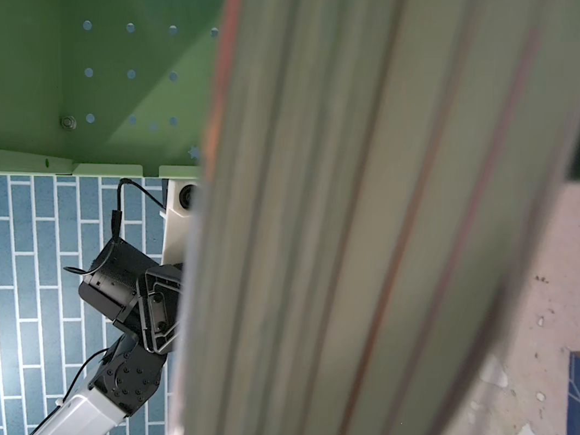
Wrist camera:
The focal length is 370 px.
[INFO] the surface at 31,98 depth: 20 centimetres
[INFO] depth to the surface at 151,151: 27 centimetres
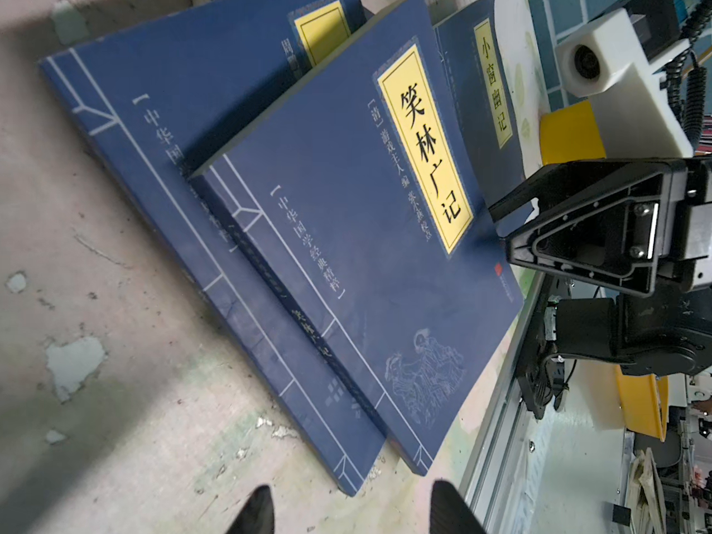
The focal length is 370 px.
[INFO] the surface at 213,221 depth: 12 centimetres
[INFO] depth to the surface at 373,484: 20 centimetres
